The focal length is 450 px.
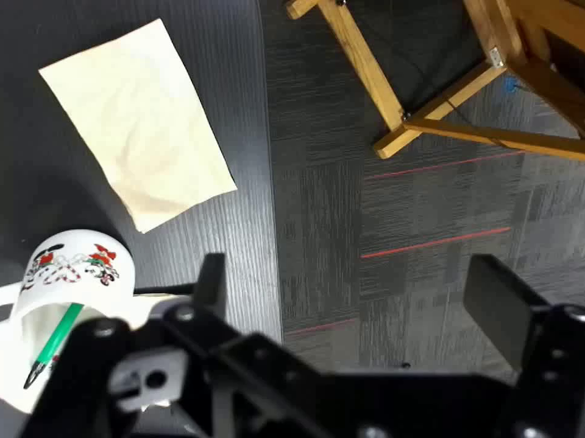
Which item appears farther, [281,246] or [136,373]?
[281,246]

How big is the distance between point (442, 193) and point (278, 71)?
769mm

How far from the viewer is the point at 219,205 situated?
450mm

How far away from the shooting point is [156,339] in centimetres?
11.1

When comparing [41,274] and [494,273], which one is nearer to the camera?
[494,273]

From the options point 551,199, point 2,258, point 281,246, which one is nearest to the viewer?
point 2,258

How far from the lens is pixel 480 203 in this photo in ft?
5.75

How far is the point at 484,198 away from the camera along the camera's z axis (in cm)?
174.3

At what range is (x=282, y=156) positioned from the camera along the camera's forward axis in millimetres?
1446

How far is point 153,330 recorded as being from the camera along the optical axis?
113mm

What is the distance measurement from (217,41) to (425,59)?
119.6 centimetres

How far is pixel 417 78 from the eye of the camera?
56.93 inches

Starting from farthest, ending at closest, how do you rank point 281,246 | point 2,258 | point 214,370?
1. point 281,246
2. point 2,258
3. point 214,370

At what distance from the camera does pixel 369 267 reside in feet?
5.76

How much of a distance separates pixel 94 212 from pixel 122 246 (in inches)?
1.70

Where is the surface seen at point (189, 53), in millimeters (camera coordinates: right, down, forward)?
(-88, -141, 377)

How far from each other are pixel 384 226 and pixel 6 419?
137.6 cm

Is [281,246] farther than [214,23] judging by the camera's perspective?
Yes

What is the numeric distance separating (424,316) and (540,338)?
1.97 metres

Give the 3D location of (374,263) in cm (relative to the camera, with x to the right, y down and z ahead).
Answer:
(31.4, 17.1, 175.3)

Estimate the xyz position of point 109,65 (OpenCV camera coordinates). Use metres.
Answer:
(-0.152, -0.128, 0.362)

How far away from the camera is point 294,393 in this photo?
0.08m

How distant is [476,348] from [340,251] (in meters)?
0.95
